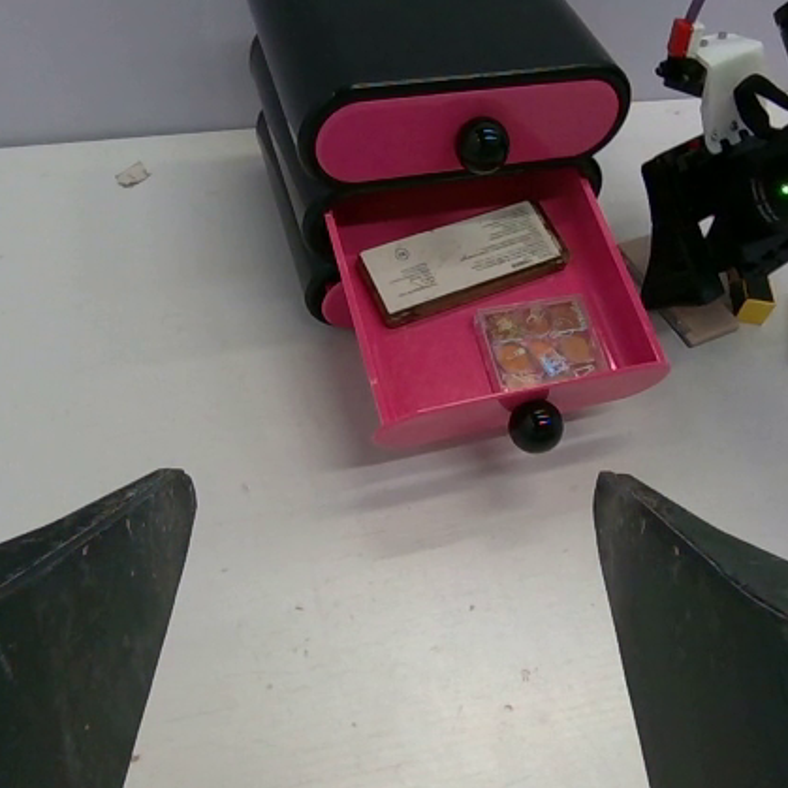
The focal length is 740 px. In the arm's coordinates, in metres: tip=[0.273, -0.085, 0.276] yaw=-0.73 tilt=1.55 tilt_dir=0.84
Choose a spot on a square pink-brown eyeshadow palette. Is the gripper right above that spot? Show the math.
Square pink-brown eyeshadow palette: pixel (542, 343)
Going straight down, the gripper lands at: (350, 775)
Gap right in the picture ≈ 0.099 m
Gap up in the picture ≈ 0.225 m
Picture right, in the arm's axes = (cos(yaw), sin(yaw)) = (cos(-0.73), sin(-0.73)) = (0.745, -0.667)
Picture up, in the arm's axes = (-sin(yaw), cos(yaw)) = (0.667, 0.745)
Move = gap right · picture right + gap up · picture up = 0.099 · (0.745, -0.667) + 0.225 · (0.667, 0.745) = (0.224, 0.102) m
Goal = tip + move = (0.273, -0.085) + (0.224, 0.102) = (0.497, 0.017) m
Distance to move = √(0.224² + 0.102²) = 0.246 m
Lined up (within 0.02 m)? 0.246 ≥ 0.02, so no
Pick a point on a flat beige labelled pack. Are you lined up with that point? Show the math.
Flat beige labelled pack: pixel (459, 258)
Going straight down, the gripper lands at: (350, 775)
Gap right in the picture ≈ 0.048 m
Gap up in the picture ≈ 0.272 m
Picture right, in the arm's axes = (cos(yaw), sin(yaw)) = (cos(-0.73), sin(-0.73)) = (0.745, -0.667)
Picture up, in the arm's axes = (-sin(yaw), cos(yaw)) = (0.667, 0.745)
Move = gap right · picture right + gap up · picture up = 0.048 · (0.745, -0.667) + 0.272 · (0.667, 0.745) = (0.217, 0.171) m
Goal = tip + move = (0.273, -0.085) + (0.217, 0.171) = (0.490, 0.086) m
Distance to move = √(0.217² + 0.171²) = 0.276 m
Lined up (within 0.02 m)? 0.276 ≥ 0.02, so no
